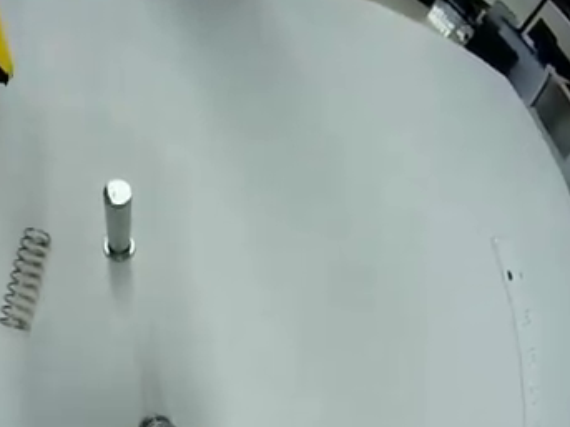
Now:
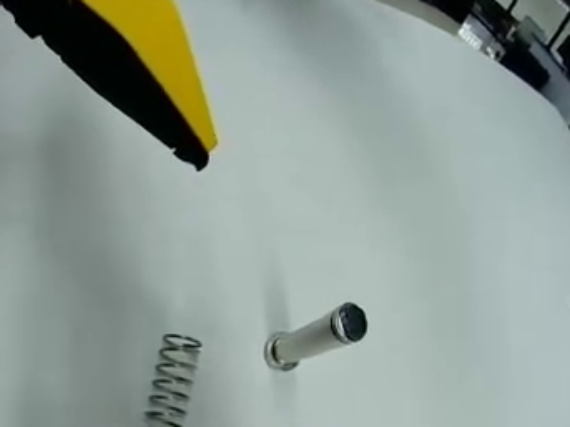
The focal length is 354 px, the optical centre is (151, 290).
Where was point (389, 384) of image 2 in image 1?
[227, 278]
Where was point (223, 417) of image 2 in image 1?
[71, 295]
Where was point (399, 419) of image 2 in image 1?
[240, 309]
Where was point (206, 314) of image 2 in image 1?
[63, 222]
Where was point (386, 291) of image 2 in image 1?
[226, 204]
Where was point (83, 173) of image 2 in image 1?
out of view
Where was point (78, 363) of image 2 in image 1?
out of view
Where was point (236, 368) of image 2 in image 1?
[83, 258]
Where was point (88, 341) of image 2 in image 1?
out of view
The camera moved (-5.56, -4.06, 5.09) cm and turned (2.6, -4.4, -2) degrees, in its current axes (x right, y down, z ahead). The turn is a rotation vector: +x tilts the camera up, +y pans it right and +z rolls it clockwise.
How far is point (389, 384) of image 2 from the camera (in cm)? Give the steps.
Same point in image 1: (227, 278)
Lens distortion: too large to triangulate
Depth ≈ 13.3 cm
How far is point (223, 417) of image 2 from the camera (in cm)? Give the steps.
Same point in image 1: (71, 295)
Lens distortion: too large to triangulate
Depth ≈ 13.0 cm
